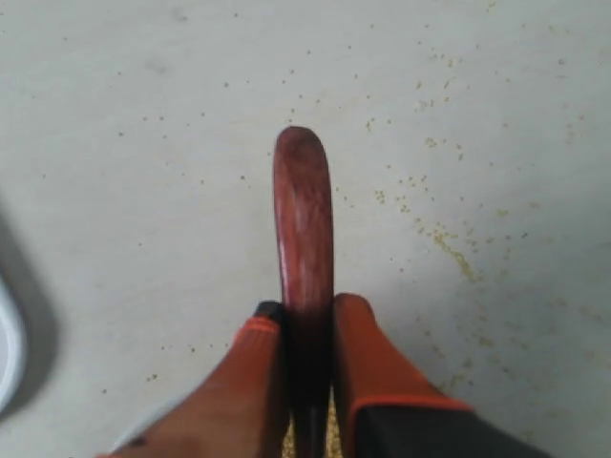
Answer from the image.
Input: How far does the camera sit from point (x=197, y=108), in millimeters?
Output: roughly 207 mm
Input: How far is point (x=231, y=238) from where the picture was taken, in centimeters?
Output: roughly 19.7 cm
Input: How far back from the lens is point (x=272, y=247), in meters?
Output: roughly 0.197 m
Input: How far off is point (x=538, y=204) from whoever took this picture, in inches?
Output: roughly 7.8 in
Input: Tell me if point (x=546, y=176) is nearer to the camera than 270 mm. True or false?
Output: true
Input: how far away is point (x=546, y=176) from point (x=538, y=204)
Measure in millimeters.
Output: roughly 12 mm
